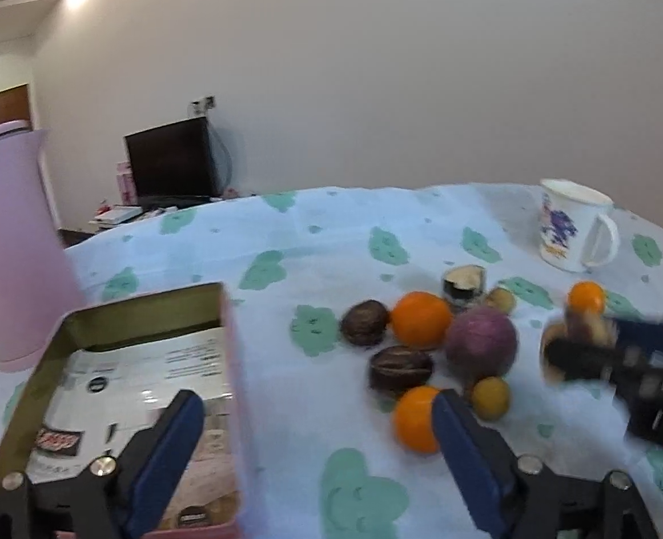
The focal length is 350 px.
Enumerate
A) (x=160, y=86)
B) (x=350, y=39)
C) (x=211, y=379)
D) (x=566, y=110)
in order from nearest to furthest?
(x=211, y=379) → (x=566, y=110) → (x=350, y=39) → (x=160, y=86)

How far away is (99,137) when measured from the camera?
2.220 meters

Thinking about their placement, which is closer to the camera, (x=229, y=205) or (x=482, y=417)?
(x=482, y=417)

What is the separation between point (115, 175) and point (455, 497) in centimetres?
290.7

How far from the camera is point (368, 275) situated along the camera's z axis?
1.189ft

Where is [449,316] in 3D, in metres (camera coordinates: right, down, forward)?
(0.087, 0.033, 0.247)

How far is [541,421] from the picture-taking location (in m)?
0.178

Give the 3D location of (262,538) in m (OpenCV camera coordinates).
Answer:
(-0.032, 0.126, 0.126)

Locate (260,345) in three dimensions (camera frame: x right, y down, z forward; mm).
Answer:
(-56, 59, 266)

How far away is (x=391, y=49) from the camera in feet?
3.826

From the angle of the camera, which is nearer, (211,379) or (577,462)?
(577,462)

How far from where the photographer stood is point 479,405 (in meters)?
0.184

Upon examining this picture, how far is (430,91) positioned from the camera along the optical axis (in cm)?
117.9

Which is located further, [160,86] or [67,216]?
[67,216]

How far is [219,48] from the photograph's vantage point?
1.479 meters

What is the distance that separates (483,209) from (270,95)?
136.6 centimetres

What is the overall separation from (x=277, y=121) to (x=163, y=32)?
1.050 metres

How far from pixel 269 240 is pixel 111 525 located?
0.372m

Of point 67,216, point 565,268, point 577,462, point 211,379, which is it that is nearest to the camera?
point 577,462

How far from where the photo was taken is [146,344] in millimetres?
264

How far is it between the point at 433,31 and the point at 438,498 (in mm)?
1418

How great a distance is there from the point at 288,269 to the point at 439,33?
1.217m

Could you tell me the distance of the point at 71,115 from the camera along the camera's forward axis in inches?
91.05
